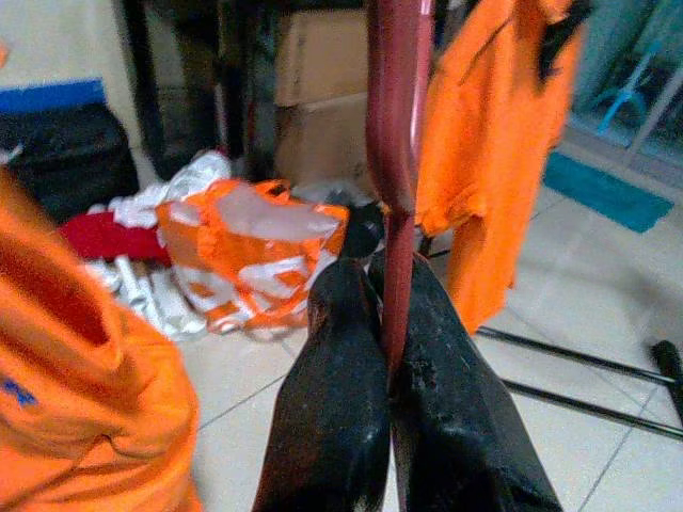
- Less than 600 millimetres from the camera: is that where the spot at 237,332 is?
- No.
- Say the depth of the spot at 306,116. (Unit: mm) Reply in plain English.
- From where the picture was taken, the spot at 306,116 is about 987 millimetres away.
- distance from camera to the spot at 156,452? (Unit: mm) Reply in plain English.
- In camera coordinates, the spot at 156,452 has a depth of 346 millimetres.
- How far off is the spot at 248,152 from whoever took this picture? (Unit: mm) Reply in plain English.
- Measured from the camera, the spot at 248,152 is 1013 millimetres away.
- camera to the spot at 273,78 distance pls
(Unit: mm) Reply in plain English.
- The distance from the camera to the spot at 273,78 is 922 millimetres.
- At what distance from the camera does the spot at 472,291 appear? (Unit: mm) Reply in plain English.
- Along the camera's viewing axis, the spot at 472,291 is 739 millimetres out.
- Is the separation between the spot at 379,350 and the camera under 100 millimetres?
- Yes.
